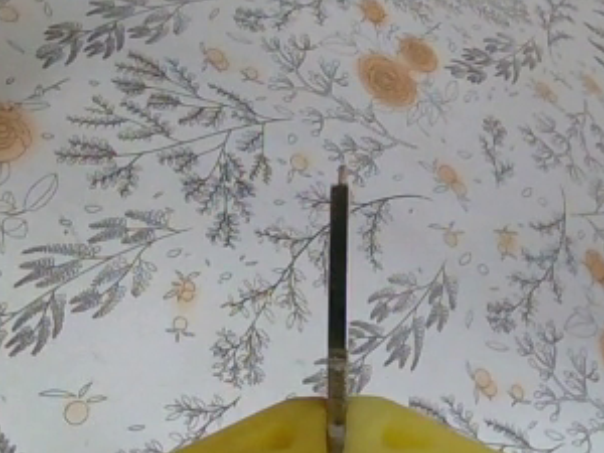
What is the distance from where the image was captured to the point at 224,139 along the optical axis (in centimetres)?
36.7

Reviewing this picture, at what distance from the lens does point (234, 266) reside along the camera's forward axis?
0.335 m

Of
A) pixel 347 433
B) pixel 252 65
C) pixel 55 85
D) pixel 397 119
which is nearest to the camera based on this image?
pixel 347 433

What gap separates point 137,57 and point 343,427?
1.019ft

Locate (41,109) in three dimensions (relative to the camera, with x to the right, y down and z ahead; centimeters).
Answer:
(-10.9, -4.9, 32.8)

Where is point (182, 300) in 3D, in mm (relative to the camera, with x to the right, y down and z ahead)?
(-47, 29, 316)

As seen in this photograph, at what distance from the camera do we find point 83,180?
32.1 centimetres

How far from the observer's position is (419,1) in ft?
1.653

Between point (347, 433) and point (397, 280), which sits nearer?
point (347, 433)

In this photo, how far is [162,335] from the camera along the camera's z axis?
12.00 inches

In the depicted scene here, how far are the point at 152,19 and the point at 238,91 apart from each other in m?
0.056

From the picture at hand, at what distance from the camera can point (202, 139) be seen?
36.1cm

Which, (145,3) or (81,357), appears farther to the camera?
(145,3)

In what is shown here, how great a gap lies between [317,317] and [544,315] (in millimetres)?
138

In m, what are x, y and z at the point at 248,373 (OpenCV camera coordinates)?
(-0.021, 0.057, 0.314)

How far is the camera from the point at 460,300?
1.268 feet

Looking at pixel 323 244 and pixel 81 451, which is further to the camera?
pixel 323 244

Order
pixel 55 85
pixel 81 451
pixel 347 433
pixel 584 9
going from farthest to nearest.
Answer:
pixel 584 9 > pixel 55 85 > pixel 81 451 > pixel 347 433

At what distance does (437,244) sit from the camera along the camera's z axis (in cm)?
39.9

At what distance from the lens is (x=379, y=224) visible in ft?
1.269

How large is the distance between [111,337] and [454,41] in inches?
12.16

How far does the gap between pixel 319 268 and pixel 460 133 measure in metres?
0.148

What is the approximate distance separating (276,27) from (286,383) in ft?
0.658
